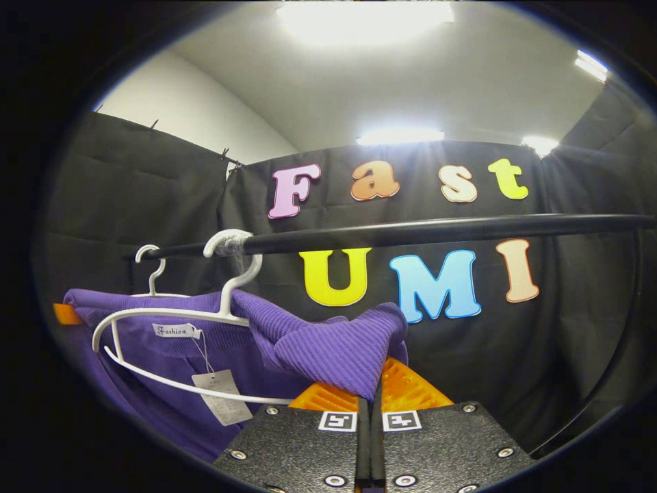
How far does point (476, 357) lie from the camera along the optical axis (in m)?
0.671

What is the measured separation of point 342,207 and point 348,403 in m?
1.087

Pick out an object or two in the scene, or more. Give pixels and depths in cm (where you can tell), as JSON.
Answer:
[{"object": "white plastic hanger", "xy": [195, 313]}, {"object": "black metal rail", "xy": [436, 231], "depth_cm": 14.6}]

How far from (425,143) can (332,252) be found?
908mm

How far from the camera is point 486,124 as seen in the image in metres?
2.162

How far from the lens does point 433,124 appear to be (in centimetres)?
256.1

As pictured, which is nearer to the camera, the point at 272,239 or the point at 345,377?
the point at 345,377

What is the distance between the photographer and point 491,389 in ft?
1.935

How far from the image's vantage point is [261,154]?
2.356 metres

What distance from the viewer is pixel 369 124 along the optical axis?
2.784m

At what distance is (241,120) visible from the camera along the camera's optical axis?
1.945 m

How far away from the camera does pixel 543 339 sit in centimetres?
55.7

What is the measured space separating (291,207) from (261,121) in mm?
2116

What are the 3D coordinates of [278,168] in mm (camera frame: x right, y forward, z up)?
(-342, 1323, 563)

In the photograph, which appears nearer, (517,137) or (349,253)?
(349,253)

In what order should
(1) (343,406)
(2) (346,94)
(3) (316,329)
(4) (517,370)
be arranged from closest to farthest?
(1) (343,406) → (3) (316,329) → (4) (517,370) → (2) (346,94)

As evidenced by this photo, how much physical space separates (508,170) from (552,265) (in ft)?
2.139

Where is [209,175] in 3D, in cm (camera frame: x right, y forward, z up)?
(-83.4, 126.2, 53.4)
